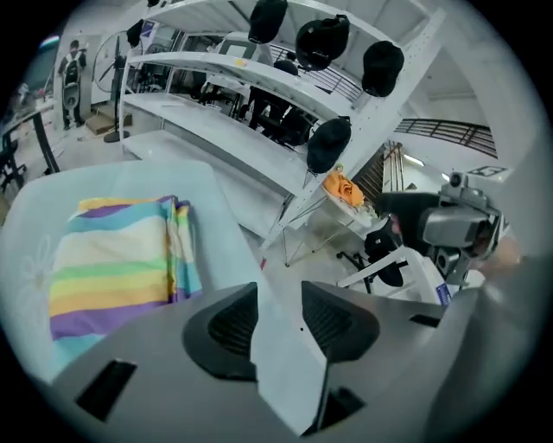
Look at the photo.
So how far away from us is point 279,260 in this picture in mm? roughly 1043 millimetres
Let me know whether point 157,252 is farther from the camera than 260 millimetres. no
What's the depth to point 244,187 in mm? roughly 1165 millimetres
Point 191,157 is less than 500 millimetres from camera, true? no
Does point 346,239 appear deeper in the image than point 243,189? yes
